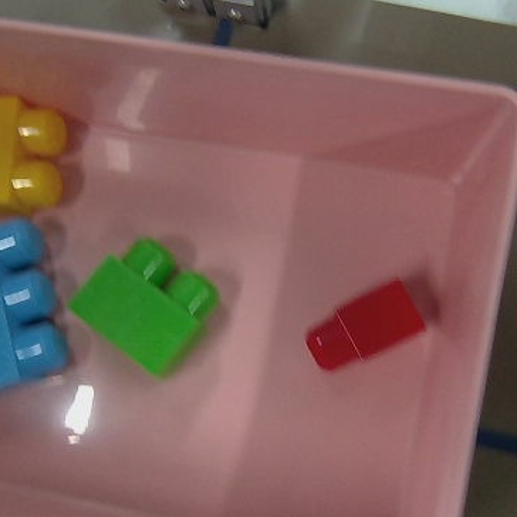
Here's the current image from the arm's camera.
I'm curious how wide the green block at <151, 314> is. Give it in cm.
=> 6.8 cm.
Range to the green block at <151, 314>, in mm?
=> 372 mm.
